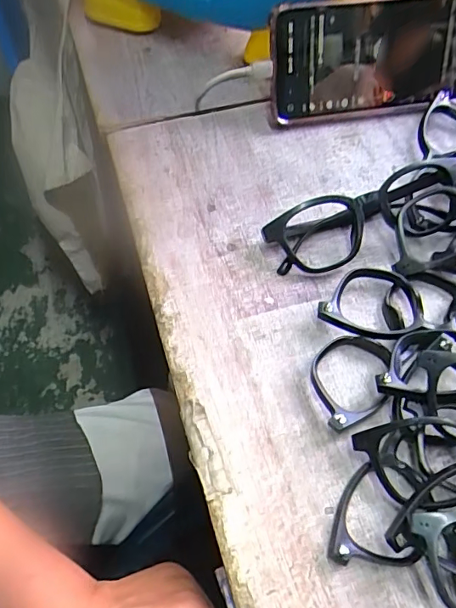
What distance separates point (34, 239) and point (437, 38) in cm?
108.2

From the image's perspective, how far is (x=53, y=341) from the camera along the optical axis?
111.0 cm

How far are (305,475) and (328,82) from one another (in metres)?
0.30

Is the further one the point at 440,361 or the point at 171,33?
the point at 171,33

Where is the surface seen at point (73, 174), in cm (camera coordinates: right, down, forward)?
(-15.2, -12.7, 49.1)

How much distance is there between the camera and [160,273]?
0.33 m

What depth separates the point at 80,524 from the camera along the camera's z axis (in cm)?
41.7

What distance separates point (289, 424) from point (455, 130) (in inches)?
11.64

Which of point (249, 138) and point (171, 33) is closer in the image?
point (249, 138)

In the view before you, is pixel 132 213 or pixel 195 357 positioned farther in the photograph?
pixel 132 213

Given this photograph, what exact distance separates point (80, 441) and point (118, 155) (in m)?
0.26

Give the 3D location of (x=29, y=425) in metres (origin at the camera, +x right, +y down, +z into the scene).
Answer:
(-0.184, 0.112, 0.443)

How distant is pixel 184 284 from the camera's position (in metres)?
0.33

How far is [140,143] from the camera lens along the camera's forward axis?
15.28 inches

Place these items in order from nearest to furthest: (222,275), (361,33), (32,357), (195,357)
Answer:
(195,357) < (222,275) < (361,33) < (32,357)

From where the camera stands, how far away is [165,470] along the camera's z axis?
1.636 ft

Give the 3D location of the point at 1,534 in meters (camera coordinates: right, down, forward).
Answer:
(-0.125, 0.128, 0.260)

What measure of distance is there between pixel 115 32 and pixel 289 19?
0.19 meters

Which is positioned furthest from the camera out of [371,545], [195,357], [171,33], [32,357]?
[32,357]

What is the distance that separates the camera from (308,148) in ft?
1.30

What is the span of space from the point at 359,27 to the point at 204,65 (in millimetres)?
135

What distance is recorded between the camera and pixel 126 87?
0.43m

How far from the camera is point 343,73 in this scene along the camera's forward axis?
39.3 cm
